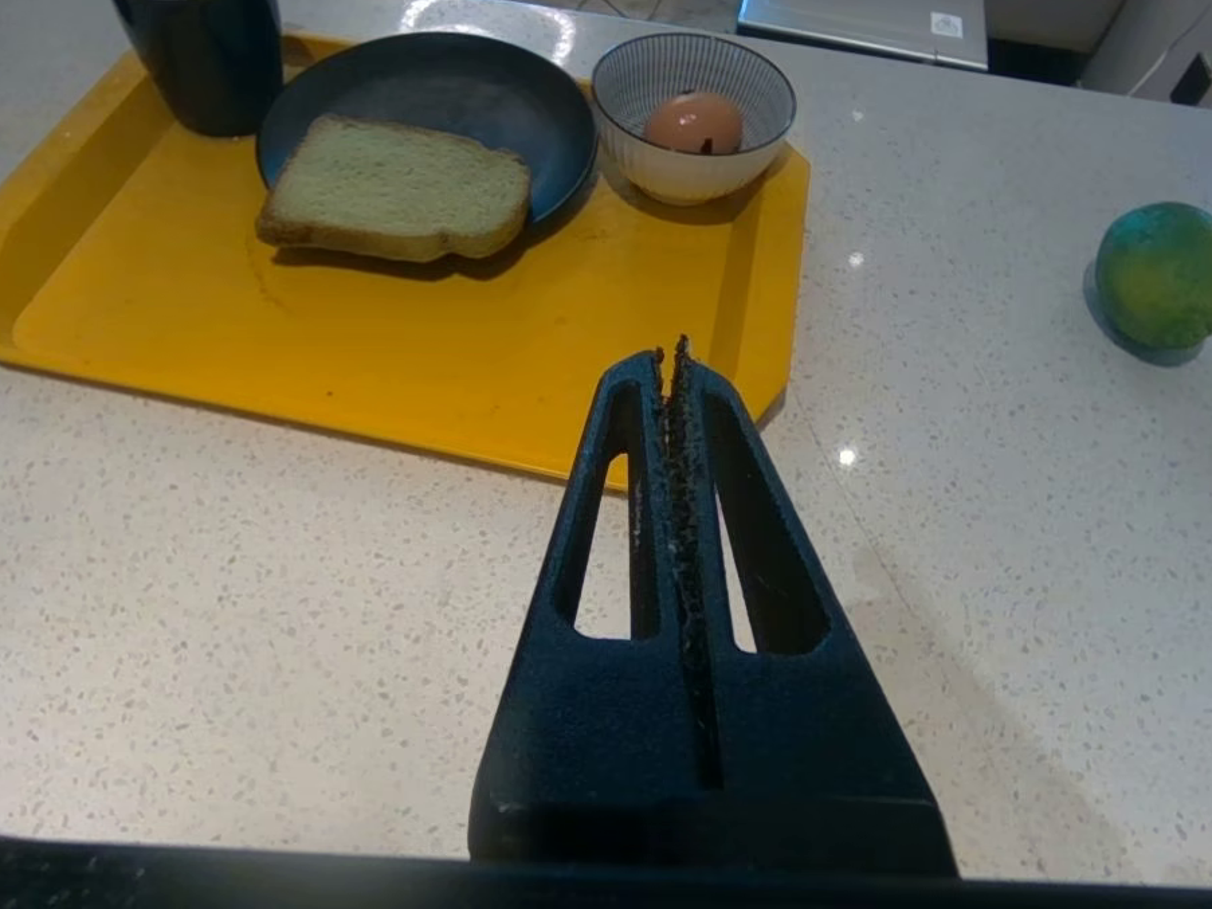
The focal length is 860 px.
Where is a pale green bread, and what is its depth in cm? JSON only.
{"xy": [399, 192], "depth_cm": 46.4}
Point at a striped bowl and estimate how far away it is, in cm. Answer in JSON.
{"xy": [667, 65], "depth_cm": 51.1}
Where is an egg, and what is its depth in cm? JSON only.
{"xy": [698, 118], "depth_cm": 49.3}
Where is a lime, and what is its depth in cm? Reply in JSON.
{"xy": [1169, 255], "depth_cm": 42.8}
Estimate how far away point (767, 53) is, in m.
0.615
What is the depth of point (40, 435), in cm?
40.5
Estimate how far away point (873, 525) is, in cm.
39.6
